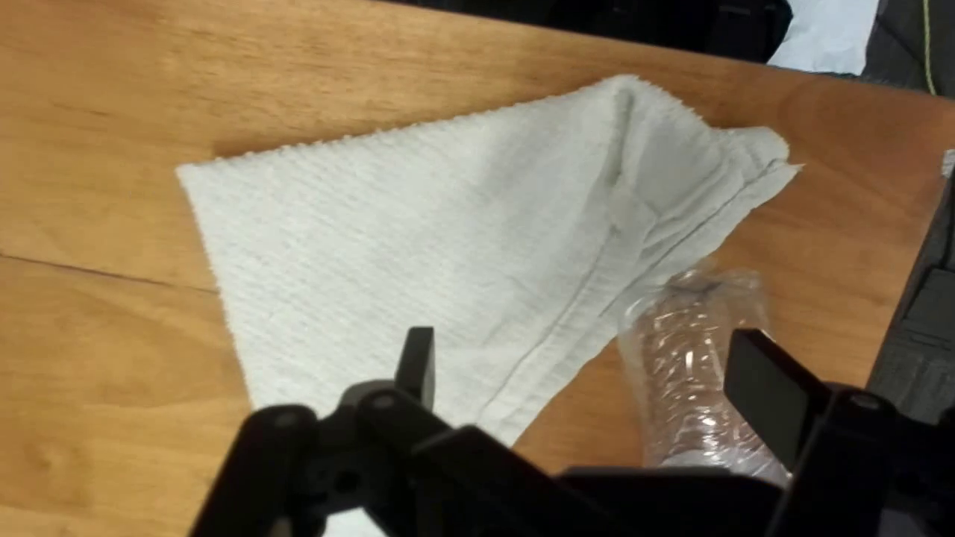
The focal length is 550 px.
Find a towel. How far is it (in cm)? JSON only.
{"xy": [425, 261], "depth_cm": 24.7}
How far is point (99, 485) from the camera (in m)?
0.309
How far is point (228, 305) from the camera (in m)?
0.253
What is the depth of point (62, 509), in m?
0.315
